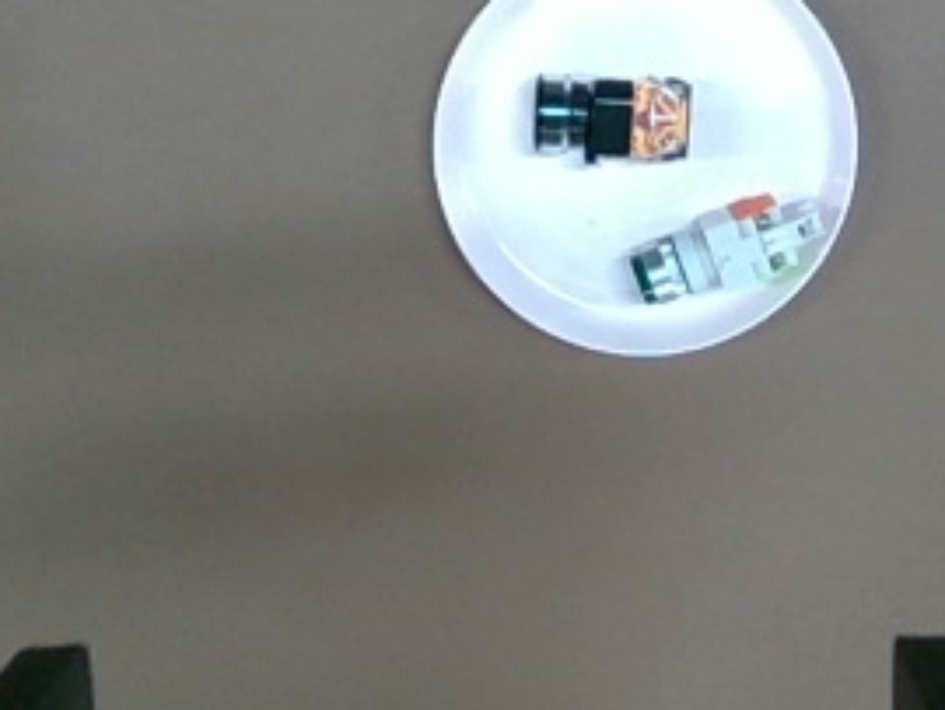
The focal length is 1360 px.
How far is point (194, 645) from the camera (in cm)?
63.7
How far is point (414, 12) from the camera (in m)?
0.60
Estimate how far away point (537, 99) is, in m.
0.60
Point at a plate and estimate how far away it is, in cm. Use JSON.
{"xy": [617, 8], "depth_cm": 59.8}
